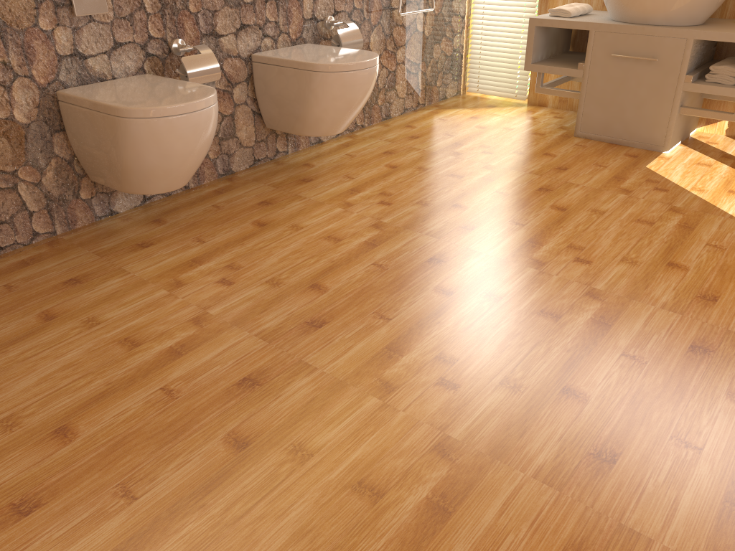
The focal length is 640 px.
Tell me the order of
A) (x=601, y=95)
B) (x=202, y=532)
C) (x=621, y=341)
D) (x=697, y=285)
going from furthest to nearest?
(x=601, y=95), (x=697, y=285), (x=621, y=341), (x=202, y=532)

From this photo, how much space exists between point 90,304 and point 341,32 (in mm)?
1767

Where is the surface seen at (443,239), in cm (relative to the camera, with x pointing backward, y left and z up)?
(-229, -28, 13)

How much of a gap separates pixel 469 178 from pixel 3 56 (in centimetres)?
183

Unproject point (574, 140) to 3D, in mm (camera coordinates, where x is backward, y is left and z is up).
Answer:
(-3318, -1079, 702)

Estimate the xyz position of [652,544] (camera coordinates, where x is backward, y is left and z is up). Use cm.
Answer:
(-115, -52, -49)

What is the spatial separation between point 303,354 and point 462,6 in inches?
119

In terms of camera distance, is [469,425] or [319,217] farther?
[319,217]

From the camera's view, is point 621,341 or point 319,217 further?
point 319,217

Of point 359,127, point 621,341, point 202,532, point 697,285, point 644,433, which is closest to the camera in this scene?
point 202,532

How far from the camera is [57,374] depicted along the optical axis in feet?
5.29

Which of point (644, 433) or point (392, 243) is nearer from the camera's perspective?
point (644, 433)

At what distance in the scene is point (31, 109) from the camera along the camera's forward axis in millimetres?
2119

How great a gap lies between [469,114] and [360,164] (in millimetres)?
1109

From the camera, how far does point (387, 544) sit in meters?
1.16

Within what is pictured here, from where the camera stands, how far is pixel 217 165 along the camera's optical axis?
110 inches

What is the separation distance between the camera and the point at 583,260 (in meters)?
2.13

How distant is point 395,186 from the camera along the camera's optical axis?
2756 millimetres

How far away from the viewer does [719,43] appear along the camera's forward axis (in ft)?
10.6

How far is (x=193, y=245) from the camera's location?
2.27 m

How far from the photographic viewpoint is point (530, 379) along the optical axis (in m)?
1.58

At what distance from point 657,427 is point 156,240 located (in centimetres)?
173

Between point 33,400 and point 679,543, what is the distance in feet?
4.68
